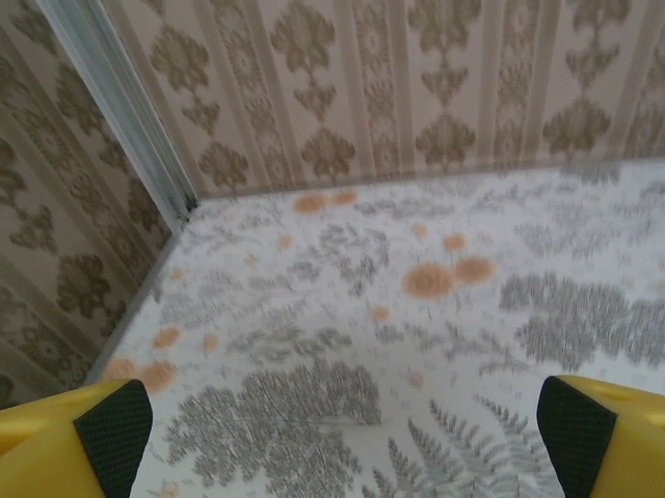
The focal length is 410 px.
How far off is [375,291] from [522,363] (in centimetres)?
12.8

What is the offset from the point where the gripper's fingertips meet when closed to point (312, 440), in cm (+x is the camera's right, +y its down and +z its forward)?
(-1.8, 9.3, 17.5)

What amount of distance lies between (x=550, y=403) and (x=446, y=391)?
0.654ft

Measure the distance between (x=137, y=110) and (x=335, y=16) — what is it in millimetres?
247

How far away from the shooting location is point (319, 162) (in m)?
0.513

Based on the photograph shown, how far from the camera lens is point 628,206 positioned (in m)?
0.373

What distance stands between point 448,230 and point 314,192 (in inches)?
6.73

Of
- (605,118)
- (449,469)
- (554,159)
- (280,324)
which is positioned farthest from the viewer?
(554,159)

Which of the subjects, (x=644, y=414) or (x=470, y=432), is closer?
(x=644, y=414)

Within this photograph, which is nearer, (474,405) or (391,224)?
(474,405)

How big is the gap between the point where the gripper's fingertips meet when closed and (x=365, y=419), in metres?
0.196

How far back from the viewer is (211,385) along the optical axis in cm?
31.4

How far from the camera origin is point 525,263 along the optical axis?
0.346m

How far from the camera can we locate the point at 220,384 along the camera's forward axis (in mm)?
314

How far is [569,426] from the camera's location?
8.2 cm

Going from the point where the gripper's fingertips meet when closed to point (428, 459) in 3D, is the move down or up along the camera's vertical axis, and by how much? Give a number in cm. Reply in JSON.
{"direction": "down", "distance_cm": 9.4}

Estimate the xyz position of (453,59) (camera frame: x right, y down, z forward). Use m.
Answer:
(0.120, -0.195, 0.412)

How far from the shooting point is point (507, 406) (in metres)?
0.261

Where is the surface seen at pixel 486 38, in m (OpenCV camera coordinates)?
(0.149, -0.208, 0.396)

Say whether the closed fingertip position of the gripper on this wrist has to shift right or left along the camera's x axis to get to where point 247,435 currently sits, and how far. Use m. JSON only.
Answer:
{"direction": "left", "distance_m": 0.063}

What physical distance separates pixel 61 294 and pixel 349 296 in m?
0.277

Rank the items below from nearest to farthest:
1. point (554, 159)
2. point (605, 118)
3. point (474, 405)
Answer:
point (474, 405) < point (605, 118) < point (554, 159)

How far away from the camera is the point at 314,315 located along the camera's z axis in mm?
347

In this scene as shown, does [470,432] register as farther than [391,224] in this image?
No

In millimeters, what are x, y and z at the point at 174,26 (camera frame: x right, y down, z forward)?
(-170, -234, 420)

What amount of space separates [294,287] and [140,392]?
286 mm

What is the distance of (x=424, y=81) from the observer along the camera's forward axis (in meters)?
0.431
